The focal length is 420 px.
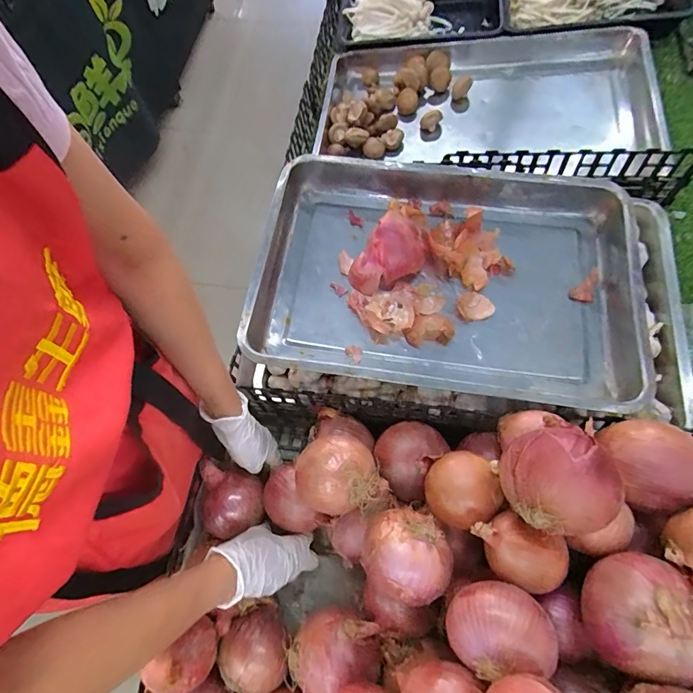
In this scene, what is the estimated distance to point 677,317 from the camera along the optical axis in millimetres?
578

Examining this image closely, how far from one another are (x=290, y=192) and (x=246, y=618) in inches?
22.99

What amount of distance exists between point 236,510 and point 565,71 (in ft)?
3.23

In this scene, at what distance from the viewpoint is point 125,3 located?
4.413ft

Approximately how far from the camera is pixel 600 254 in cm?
62.0

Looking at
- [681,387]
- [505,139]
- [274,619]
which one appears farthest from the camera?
[505,139]

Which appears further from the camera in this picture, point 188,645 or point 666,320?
point 666,320

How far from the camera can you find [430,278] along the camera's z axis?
625 millimetres

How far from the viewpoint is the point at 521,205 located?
64.6 cm

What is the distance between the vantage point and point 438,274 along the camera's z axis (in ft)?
2.05

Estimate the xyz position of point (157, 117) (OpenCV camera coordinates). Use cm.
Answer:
(-74.3, -89.5, 167.7)

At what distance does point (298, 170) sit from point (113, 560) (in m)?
0.56

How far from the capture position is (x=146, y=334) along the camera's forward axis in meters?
0.41

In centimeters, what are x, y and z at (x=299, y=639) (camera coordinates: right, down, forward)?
(-5.4, 33.2, 45.7)

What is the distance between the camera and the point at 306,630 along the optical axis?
1.506 ft

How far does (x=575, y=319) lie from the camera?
582mm

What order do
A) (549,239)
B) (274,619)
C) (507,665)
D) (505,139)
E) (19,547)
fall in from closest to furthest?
1. (19,547)
2. (507,665)
3. (274,619)
4. (549,239)
5. (505,139)

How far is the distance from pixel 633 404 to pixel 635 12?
791mm

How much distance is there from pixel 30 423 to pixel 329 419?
0.38 metres

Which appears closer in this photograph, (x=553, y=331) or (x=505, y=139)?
(x=553, y=331)

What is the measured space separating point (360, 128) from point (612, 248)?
0.51m

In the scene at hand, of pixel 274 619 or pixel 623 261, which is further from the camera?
pixel 623 261

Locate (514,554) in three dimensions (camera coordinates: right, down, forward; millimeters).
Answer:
(161, 200, 401)
